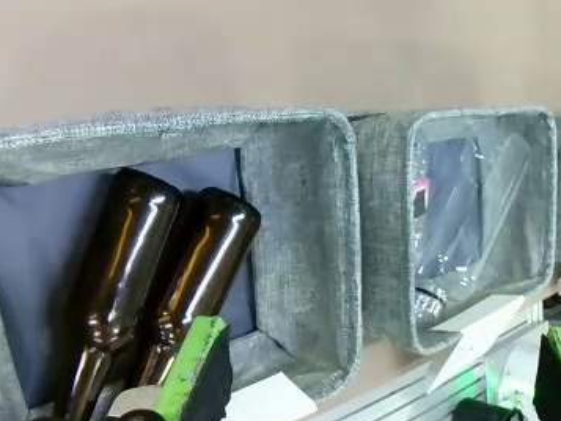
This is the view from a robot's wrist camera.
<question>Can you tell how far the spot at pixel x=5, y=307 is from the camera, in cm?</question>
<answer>34.9cm</answer>
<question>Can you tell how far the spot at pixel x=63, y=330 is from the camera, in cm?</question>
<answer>37.7cm</answer>
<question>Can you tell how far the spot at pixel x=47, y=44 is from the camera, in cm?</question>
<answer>37.9cm</answer>
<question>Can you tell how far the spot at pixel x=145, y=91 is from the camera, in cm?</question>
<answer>42.2cm</answer>
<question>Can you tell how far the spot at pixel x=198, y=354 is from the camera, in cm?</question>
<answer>13.1cm</answer>
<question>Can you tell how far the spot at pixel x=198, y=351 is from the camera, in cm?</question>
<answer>13.2cm</answer>
